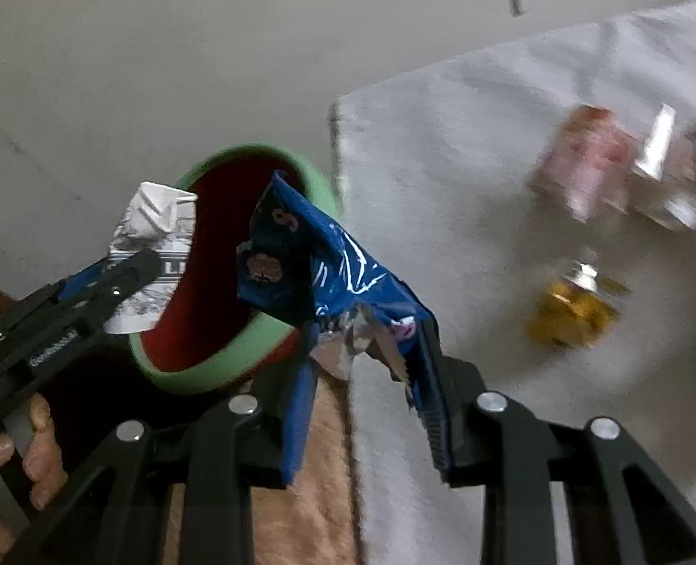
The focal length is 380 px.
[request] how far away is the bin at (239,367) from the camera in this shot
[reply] 0.247 m
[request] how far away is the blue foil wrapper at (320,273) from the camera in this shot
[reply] 0.131 m
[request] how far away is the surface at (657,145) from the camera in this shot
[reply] 0.180 m
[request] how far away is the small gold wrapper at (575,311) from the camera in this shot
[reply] 0.173 m
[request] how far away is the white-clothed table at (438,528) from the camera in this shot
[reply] 0.186 m
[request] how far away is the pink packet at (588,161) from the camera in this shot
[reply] 0.197 m
